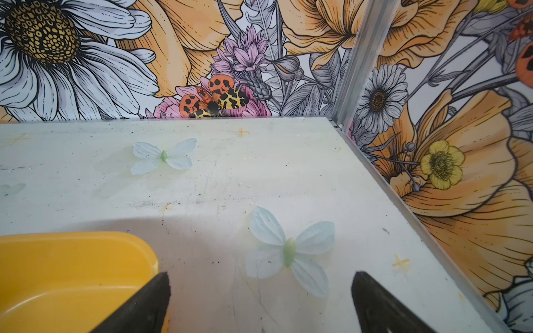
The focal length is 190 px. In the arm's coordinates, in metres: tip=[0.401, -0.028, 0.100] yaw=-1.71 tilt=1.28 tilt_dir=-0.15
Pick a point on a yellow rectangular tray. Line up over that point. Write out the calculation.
Yellow rectangular tray: pixel (72, 259)
Going straight down, the gripper lands at: (254, 324)
Gap right in the picture ≈ -0.144 m
Gap up in the picture ≈ 0.030 m
Picture right, in the arm's axes = (cos(yaw), sin(yaw)) = (cos(-1.71), sin(-1.71)) = (-0.139, -0.990)
Picture up, in the arm's axes = (-sin(yaw), cos(yaw)) = (0.990, -0.139)
Move = gap right × picture right + gap up × picture up = -0.144 × (-0.139, -0.990) + 0.030 × (0.990, -0.139) = (0.050, 0.138) m
New position = tip + move = (0.401, -0.028) + (0.050, 0.138) = (0.451, 0.110) m
Distance to move = √(0.050² + 0.138²) = 0.147 m
Lined up already (within 0.02 m)? 0.147 ≥ 0.02, so no
